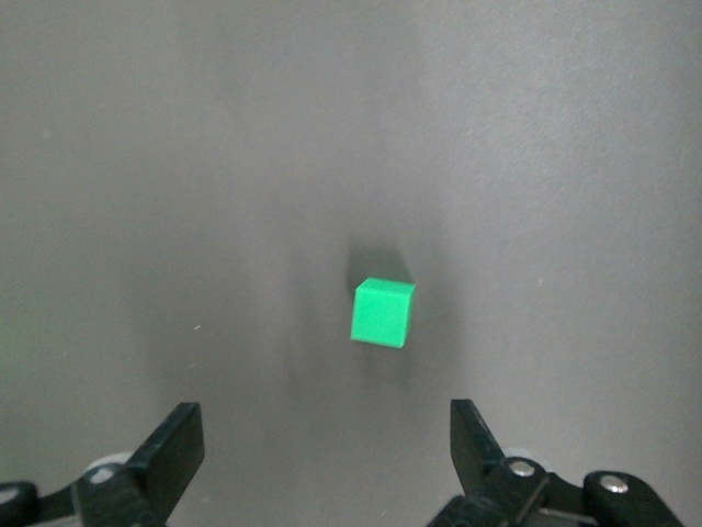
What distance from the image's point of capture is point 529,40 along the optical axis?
259 mm

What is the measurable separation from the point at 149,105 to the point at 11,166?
0.151 m

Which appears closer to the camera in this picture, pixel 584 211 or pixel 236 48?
pixel 584 211

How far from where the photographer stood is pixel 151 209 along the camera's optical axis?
341 millimetres

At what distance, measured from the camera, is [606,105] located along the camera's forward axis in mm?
255

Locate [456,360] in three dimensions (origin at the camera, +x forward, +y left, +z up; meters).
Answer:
(0.302, -0.073, -0.066)

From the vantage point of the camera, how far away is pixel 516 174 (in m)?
0.273

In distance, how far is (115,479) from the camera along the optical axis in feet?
0.338

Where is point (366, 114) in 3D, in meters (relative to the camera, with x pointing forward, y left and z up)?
(0.289, -0.009, 0.105)

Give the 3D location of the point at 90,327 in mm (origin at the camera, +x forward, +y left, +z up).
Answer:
(375, 235, -53)

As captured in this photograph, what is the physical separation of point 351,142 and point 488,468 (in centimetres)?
23.3

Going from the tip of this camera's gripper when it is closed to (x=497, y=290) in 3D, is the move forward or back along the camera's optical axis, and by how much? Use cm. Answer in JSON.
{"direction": "forward", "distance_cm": 12.3}

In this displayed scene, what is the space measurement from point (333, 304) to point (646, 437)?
22.9 centimetres

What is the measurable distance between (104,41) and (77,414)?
12.88 inches

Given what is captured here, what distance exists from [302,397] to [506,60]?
0.279 m

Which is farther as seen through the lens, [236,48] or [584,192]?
[236,48]

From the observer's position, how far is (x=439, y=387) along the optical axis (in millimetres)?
308

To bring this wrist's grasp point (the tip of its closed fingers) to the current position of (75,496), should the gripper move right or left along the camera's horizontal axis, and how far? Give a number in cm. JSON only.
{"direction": "left", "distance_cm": 5.4}

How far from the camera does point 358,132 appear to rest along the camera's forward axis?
29.3 centimetres

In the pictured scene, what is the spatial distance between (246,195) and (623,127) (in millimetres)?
254

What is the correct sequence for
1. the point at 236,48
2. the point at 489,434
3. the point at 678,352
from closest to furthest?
the point at 489,434 → the point at 678,352 → the point at 236,48

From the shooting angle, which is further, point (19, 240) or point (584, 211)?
point (19, 240)

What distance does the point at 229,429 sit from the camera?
0.357 meters

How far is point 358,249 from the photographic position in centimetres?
30.6

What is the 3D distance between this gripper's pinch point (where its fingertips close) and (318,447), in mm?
194

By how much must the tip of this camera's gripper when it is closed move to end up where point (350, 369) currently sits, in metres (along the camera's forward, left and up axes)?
(0.158, -0.007, -0.014)

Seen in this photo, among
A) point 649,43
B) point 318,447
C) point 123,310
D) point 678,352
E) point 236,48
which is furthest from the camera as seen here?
point 123,310
